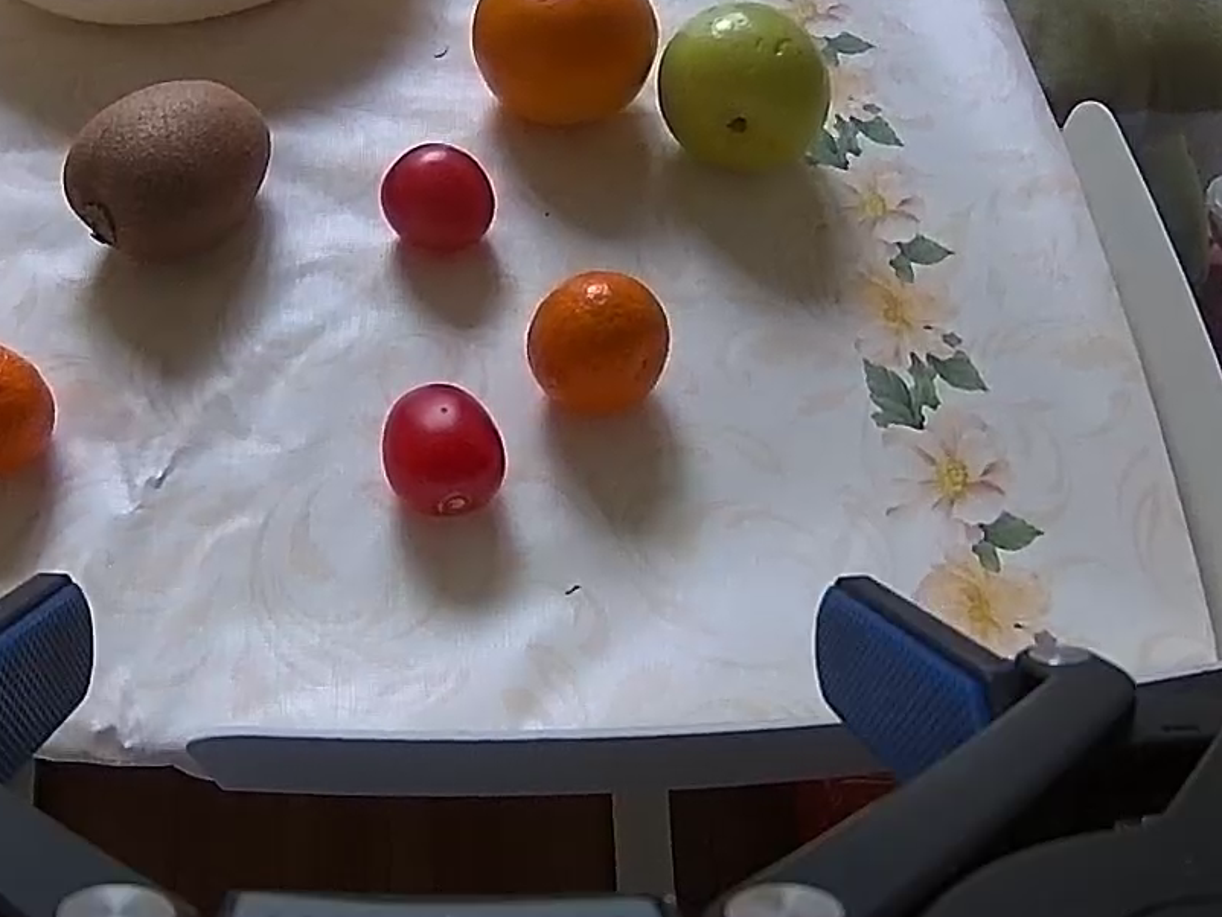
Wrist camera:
If the kiwi at (x=163, y=174) were moved halfway toward the green apple at (x=738, y=70), would it then be right of the green apple at (x=738, y=70) in the camera's view?
Answer:
no
Pick the item nearer the photo's left edge: the kiwi at (x=163, y=174) or the green apple at (x=738, y=70)?
Answer:
the kiwi
